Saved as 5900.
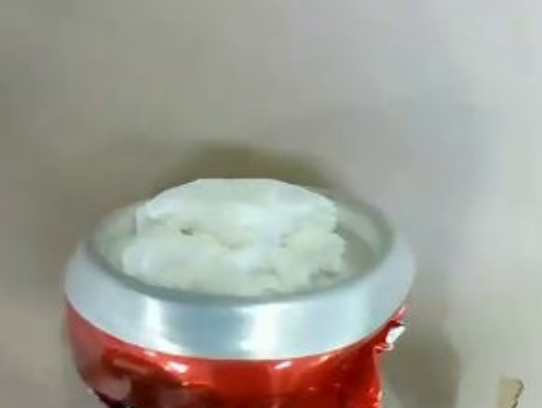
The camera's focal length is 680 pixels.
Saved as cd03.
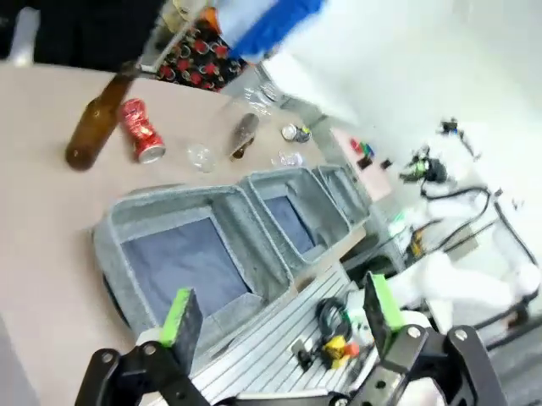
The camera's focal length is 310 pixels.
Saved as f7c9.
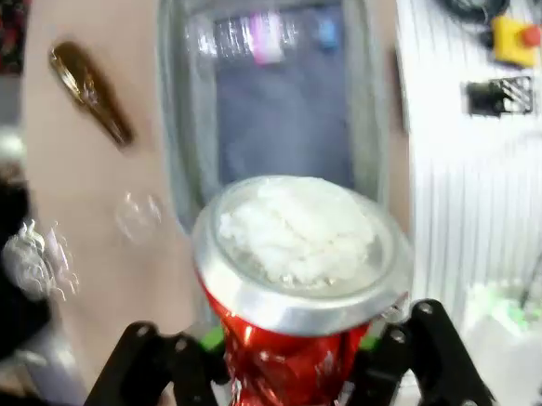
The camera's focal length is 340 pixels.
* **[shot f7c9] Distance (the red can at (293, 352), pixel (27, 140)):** 58 cm
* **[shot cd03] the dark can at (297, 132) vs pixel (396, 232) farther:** pixel (396, 232)
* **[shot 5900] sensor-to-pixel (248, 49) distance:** 11 cm
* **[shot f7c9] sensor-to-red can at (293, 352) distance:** 9 cm
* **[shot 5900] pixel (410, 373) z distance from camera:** 14 cm
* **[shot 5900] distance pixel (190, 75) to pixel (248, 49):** 1 cm
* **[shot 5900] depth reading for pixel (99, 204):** 12 cm
